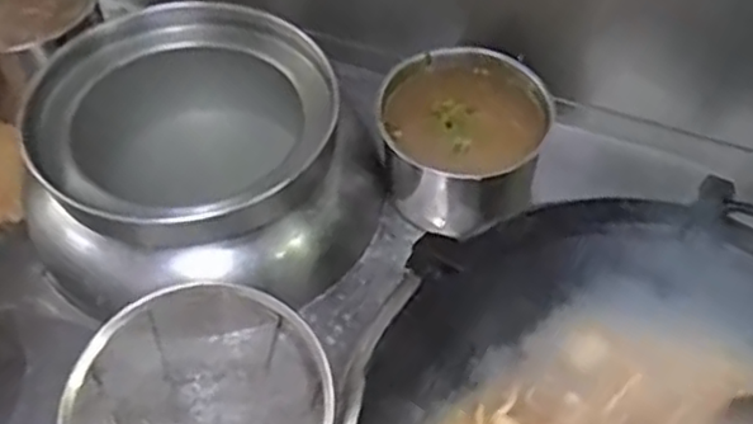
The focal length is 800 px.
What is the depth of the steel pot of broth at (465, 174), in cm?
92.3
